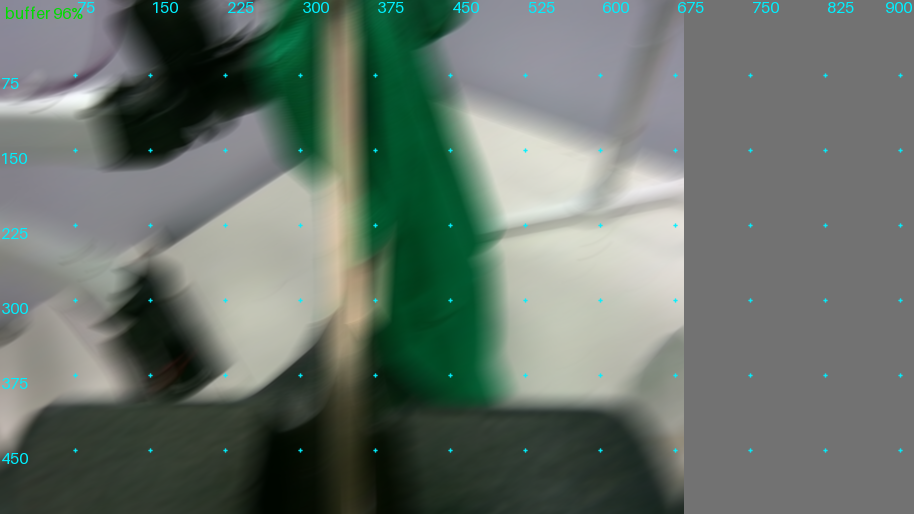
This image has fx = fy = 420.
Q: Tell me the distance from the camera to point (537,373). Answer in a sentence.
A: The depth of point (537,373) is 49.2 centimeters.
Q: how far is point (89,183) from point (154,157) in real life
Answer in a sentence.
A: As the crow flies, point (154,157) to point (89,183) is 41.1 centimeters.
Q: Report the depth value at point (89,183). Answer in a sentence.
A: From where the picture was taken, point (89,183) is about 72.2 centimeters away.
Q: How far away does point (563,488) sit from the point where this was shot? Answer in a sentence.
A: From the look of it, point (563,488) is 3.0 centimeters from the camera.
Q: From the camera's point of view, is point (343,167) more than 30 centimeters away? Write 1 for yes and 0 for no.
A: 0
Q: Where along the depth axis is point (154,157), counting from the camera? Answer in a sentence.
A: Point (154,157) lies at roughly 40.8 centimeters from the camera.
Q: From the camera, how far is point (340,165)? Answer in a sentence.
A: The camera is separated from point (340,165) by 12.7 centimeters.
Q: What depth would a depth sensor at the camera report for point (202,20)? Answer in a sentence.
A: Point (202,20) is at a depth of 34.0 centimeters.
